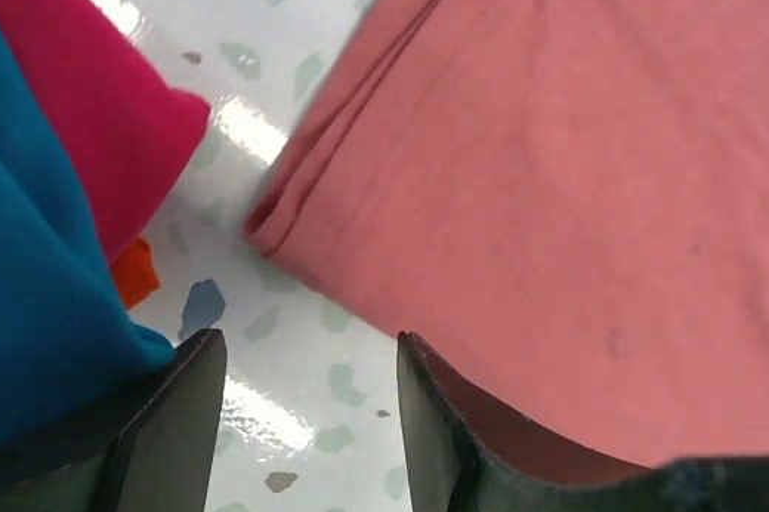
**With 6.4 inches more along my pointing direction, would I still be short of the cloth at (540, 170)?**
no

**Give me the side offset to the cloth at (540, 170), measured from the fingertips.**
right 3.2 inches

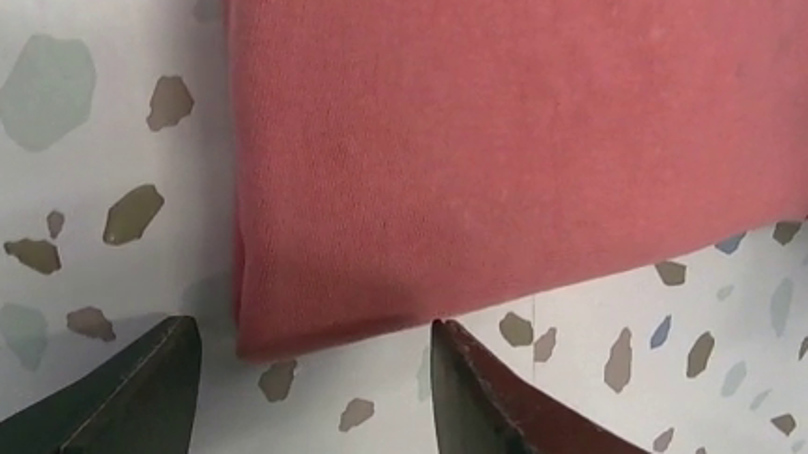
**With 1 inch more along my pointing direction, would I still be short of the cloth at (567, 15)?**
yes

**Give me the side offset to the cloth, measured from the fingertips.**
right 2.2 inches

